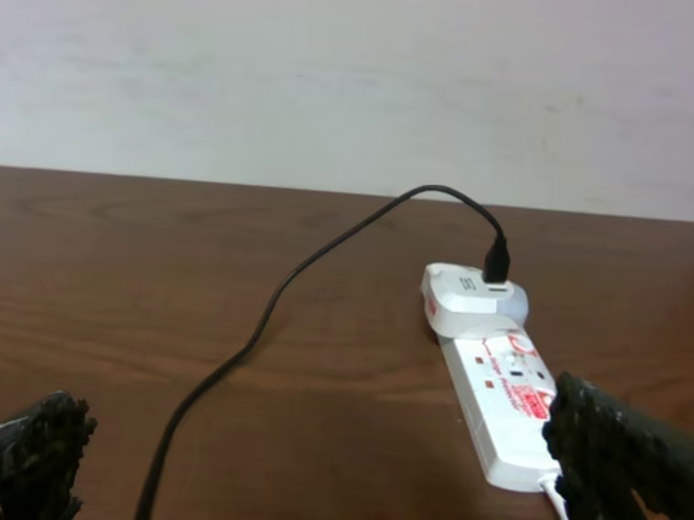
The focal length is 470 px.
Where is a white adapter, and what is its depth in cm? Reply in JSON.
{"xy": [474, 309], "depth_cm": 32.8}
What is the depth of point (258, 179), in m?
0.622
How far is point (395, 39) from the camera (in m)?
0.531
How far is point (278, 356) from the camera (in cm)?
35.1
